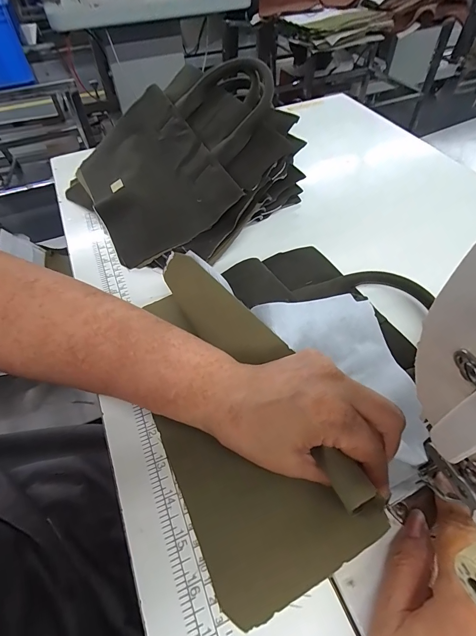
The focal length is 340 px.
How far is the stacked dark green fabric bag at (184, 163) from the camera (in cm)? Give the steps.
Edge pixels: (67, 199), (263, 61)
True size ~ 29.3 cm
Size in pixels = sqrt((263 - 67)**2 + (199 - 61)**2) = 240 px
Depth = focal length * true size / size in pixels = 340 * 29.3 / 240 = 41.5 cm
